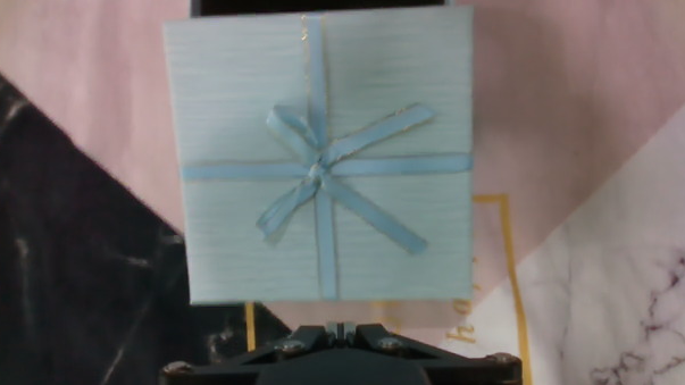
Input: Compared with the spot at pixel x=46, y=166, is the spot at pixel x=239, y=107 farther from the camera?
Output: No.
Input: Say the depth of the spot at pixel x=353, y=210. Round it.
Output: 26 cm from the camera.
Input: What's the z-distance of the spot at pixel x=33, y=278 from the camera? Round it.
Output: 34 cm from the camera.
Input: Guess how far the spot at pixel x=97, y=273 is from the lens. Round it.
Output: I'd say 34 cm.
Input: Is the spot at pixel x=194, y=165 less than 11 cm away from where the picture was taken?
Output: No.
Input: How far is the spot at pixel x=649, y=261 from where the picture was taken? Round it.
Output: 32 cm.
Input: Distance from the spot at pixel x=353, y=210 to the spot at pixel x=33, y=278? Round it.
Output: 23 cm
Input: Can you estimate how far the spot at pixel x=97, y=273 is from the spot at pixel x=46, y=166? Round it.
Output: Somewhere around 8 cm.
